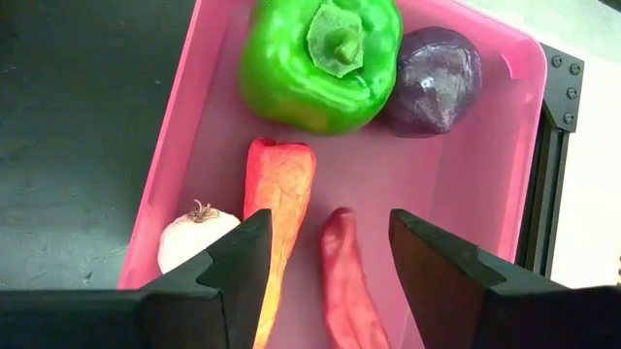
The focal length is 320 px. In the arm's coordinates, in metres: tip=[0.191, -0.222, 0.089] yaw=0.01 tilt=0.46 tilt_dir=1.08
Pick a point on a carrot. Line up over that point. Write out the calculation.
Carrot: pixel (281, 164)
Spot straight below the gripper: (301, 212)
Offset right in the picture ~ -0.011 m
Offset up in the picture ~ 0.026 m
Picture right, in the arm's axes = (cos(yaw), sin(yaw)) = (cos(0.01), sin(0.01)) = (1.000, 0.010)
Picture up, in the arm's axes = (-sin(yaw), cos(yaw)) = (-0.010, 1.000)
Move = offset right * picture right + offset up * picture up = -0.011 * (1.000, 0.010) + 0.026 * (-0.010, 1.000) = (-0.011, 0.026) m
Goal = tip + move = (0.191, -0.222) + (-0.011, 0.026) = (0.180, -0.196) m
Length of the move = sqrt((-0.011)**2 + 0.026**2) = 0.028 m
Lined up already (within 0.02 m)? 0.028 >= 0.02, so no
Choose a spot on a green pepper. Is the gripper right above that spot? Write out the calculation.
Green pepper: pixel (317, 66)
Spot straight below the gripper: (301, 212)
Offset right in the picture ~ -0.001 m
Offset up in the picture ~ 0.065 m
Picture right, in the arm's axes = (cos(yaw), sin(yaw)) = (cos(0.01), sin(0.01)) = (1.000, 0.010)
Picture up, in the arm's axes = (-sin(yaw), cos(yaw)) = (-0.010, 1.000)
Move = offset right * picture right + offset up * picture up = -0.001 * (1.000, 0.010) + 0.065 * (-0.010, 1.000) = (-0.002, 0.065) m
Goal = tip + move = (0.191, -0.222) + (-0.002, 0.065) = (0.189, -0.157) m
Length of the move = sqrt((-0.002)**2 + 0.065**2) = 0.065 m
Lined up (within 0.02 m)? 0.065 >= 0.02, so no
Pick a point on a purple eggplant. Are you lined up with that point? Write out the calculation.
Purple eggplant: pixel (437, 91)
Spot straight below the gripper: (301, 212)
Offset right in the picture ~ 0.070 m
Offset up in the picture ~ 0.065 m
Picture right, in the arm's axes = (cos(yaw), sin(yaw)) = (cos(0.01), sin(0.01)) = (1.000, 0.010)
Picture up, in the arm's axes = (-sin(yaw), cos(yaw)) = (-0.010, 1.000)
Move = offset right * picture right + offset up * picture up = 0.070 * (1.000, 0.010) + 0.065 * (-0.010, 1.000) = (0.069, 0.066) m
Goal = tip + move = (0.191, -0.222) + (0.069, 0.066) = (0.260, -0.156) m
Length of the move = sqrt(0.069**2 + 0.066**2) = 0.095 m
Lined up (within 0.02 m)? 0.095 >= 0.02, so no
